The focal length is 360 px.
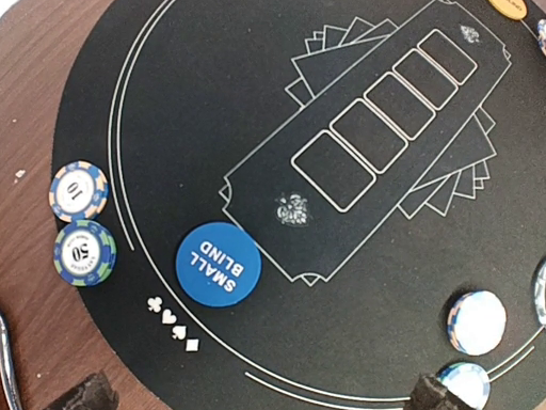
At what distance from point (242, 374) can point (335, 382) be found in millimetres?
54

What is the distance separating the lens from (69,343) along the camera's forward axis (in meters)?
0.191

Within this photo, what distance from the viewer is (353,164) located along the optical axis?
0.725 feet

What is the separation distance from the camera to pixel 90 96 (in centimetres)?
22.7

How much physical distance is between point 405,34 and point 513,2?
15.2 centimetres

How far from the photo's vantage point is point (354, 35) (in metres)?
0.246

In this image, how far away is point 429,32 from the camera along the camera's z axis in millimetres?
251

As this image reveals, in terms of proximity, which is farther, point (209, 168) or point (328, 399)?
point (209, 168)

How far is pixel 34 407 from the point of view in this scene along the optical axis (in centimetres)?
17.8

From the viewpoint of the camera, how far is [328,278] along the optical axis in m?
0.204

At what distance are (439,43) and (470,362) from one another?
0.776 feet

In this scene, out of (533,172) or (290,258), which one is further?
(533,172)

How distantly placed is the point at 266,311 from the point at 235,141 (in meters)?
0.105

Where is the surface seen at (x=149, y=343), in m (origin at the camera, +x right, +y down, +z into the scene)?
(-0.072, 0.081, 0.192)

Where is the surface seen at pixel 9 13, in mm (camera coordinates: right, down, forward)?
(-257, -192, 253)

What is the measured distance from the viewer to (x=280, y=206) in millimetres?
213

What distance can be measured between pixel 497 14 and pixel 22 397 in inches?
19.70

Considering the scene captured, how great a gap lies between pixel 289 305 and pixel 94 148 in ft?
0.529

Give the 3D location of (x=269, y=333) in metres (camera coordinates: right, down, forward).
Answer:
(-0.002, 0.073, 0.196)

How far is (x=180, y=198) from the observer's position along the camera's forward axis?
212 millimetres

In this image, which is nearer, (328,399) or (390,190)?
(328,399)
